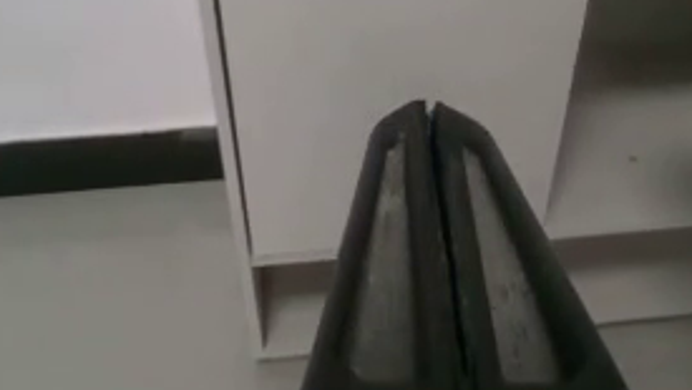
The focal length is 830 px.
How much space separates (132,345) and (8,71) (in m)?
0.290

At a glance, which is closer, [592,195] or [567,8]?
[567,8]

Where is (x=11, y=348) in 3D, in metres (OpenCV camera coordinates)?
(-0.305, 0.139, 0.756)

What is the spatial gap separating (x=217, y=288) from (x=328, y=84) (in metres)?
0.325

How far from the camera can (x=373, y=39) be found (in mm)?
525

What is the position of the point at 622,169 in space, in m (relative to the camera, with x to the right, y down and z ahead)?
(0.244, -0.023, 0.721)

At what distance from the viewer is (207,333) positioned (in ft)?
2.518

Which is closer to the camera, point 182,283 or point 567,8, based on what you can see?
point 567,8

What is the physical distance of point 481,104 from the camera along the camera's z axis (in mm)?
571

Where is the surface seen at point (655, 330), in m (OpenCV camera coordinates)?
(0.292, 0.128, 0.775)

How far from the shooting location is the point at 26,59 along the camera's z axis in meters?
0.788

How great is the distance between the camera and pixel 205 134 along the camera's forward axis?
2.793 ft

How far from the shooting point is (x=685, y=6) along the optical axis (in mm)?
820

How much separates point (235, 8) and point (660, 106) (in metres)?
0.454

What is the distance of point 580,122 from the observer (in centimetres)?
75.3

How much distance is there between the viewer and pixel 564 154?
730 millimetres

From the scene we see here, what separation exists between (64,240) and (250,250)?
289 millimetres

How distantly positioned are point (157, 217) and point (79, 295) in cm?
11.2

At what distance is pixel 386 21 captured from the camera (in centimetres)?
51.7

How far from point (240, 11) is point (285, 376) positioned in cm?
36.6
